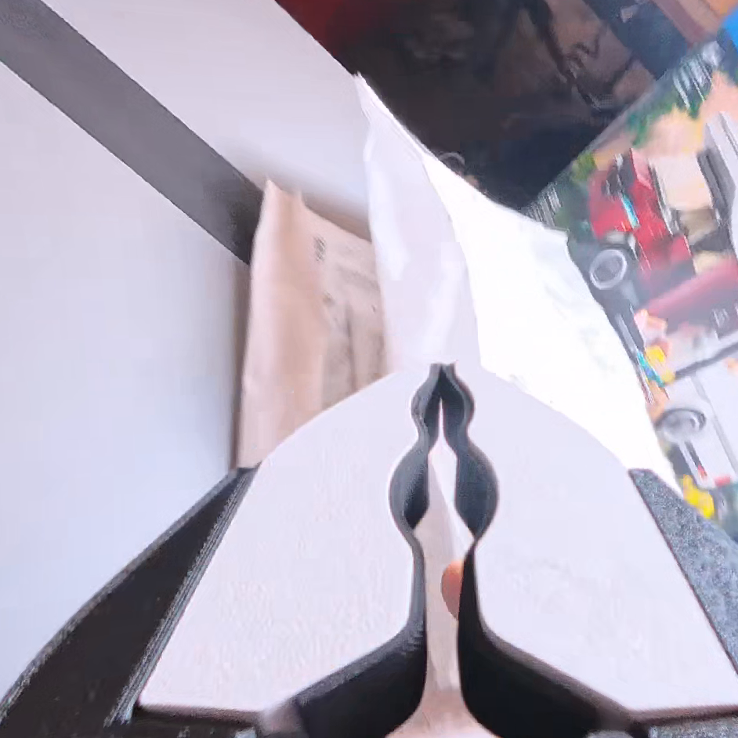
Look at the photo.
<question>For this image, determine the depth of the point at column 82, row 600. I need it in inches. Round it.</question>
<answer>9 inches</answer>
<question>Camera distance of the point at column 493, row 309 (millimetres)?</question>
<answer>255 millimetres</answer>
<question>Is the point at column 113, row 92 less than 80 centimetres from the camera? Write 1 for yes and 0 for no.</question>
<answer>1</answer>
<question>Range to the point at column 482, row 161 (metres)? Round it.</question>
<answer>1.82 metres</answer>
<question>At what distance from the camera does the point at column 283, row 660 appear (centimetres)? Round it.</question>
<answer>7 centimetres</answer>
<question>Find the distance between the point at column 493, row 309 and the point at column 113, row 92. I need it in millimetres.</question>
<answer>224 millimetres</answer>
